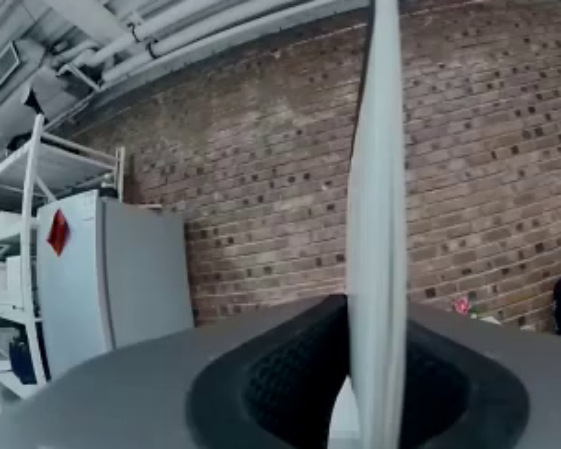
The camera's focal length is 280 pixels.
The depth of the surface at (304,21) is 1.4 metres.
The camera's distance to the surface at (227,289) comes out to 1.5 metres.
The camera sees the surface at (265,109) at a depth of 1.5 metres.
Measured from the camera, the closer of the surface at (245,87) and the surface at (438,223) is the surface at (438,223).
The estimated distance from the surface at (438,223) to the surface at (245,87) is 1.3 metres.
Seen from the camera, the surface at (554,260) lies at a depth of 0.9 metres.
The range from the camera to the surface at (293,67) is 1.4 metres.
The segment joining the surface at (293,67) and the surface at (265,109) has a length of 0.3 metres.
